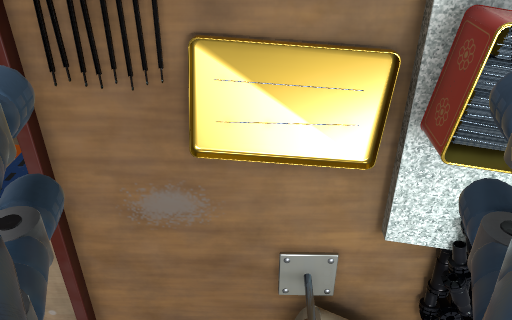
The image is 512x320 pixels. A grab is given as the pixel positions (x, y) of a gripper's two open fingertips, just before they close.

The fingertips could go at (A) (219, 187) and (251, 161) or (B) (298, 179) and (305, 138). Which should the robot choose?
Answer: B

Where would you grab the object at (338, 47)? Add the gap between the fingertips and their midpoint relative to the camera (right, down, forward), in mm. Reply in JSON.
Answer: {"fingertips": [[280, 168], [283, 147]], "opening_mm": 25, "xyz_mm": [27, -2, 445]}

